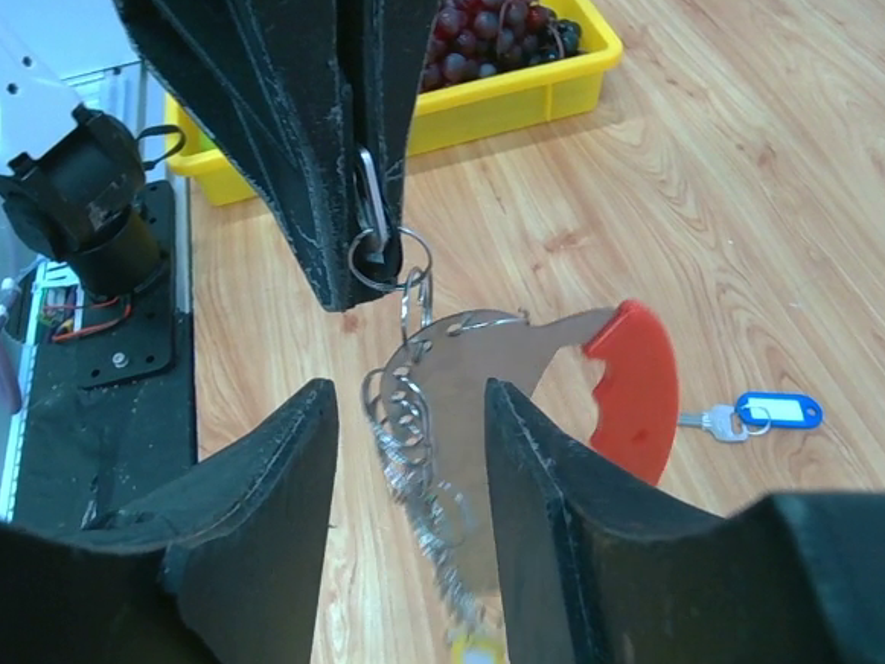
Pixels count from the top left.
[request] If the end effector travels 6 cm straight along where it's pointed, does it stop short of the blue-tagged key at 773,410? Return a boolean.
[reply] true
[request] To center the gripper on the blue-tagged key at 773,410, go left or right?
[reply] right
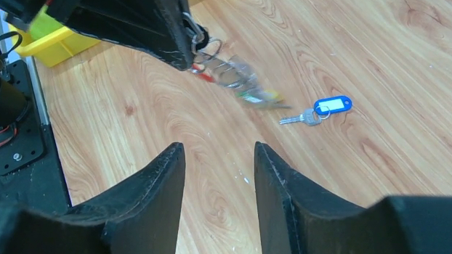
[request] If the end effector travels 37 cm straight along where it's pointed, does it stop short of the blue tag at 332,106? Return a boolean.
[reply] false
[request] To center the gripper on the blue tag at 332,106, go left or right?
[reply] right
